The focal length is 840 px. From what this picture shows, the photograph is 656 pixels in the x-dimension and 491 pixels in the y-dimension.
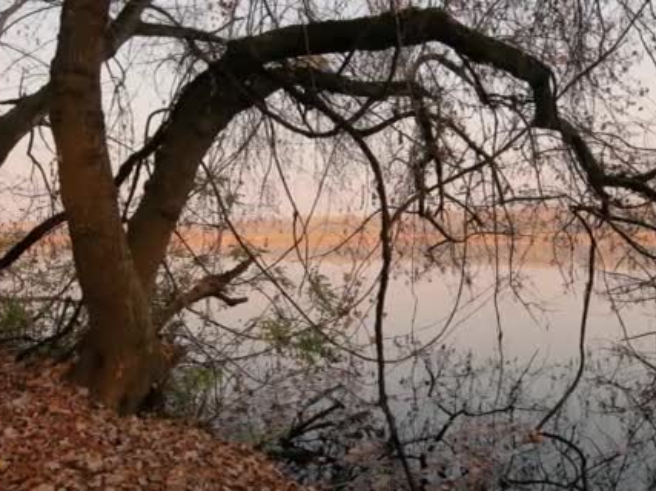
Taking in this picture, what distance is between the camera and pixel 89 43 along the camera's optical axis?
447cm

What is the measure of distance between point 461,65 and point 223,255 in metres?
4.13

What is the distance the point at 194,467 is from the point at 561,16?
120 inches

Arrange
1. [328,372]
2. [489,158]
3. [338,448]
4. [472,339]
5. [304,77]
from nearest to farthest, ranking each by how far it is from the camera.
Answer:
[489,158], [304,77], [338,448], [328,372], [472,339]

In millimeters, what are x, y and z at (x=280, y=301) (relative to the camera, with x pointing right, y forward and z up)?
(-500, 8817, -589)

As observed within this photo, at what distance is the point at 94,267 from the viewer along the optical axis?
15.5ft

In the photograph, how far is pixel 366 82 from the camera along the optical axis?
5355mm

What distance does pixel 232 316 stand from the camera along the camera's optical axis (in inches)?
455

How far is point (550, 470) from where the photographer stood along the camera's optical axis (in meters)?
6.81

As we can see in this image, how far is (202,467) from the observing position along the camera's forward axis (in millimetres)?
4645

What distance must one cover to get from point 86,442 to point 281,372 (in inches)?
180

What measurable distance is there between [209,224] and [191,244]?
639mm

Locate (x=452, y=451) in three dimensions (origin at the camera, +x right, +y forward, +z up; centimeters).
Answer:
(106, 714, -177)

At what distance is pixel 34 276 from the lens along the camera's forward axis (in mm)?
8533

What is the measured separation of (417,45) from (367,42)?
0.30 meters

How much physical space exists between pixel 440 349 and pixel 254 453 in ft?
15.1

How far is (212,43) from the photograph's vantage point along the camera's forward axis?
574cm

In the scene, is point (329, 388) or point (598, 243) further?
point (329, 388)

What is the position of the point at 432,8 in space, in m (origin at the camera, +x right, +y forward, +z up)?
(0.57, 4.55, 1.29)

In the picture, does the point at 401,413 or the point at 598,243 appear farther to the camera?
the point at 401,413

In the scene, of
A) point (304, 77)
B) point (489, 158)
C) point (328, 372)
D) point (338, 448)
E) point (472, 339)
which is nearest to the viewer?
point (489, 158)

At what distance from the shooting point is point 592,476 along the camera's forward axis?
678 centimetres

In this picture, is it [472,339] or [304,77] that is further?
[472,339]
